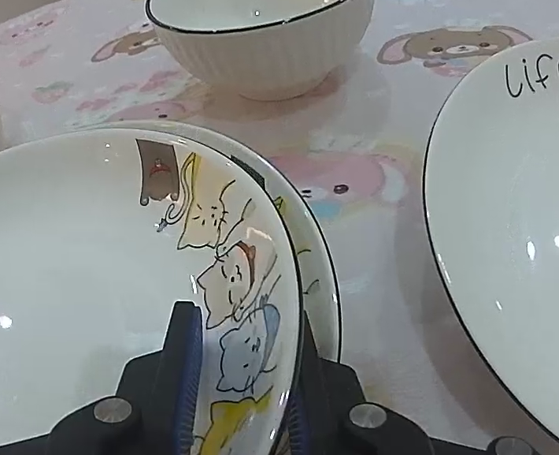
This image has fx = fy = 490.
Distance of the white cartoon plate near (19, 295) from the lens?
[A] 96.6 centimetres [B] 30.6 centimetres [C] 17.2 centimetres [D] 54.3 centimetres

[C]

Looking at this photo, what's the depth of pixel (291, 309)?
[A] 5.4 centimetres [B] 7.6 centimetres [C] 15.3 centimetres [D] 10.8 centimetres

[D]

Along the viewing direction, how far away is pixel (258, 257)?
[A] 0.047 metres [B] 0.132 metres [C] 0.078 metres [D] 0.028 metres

[B]

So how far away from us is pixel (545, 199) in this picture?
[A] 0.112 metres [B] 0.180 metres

[B]

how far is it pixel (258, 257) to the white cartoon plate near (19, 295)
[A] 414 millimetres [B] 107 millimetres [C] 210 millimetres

[B]

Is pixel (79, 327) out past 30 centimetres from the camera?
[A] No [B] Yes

[A]

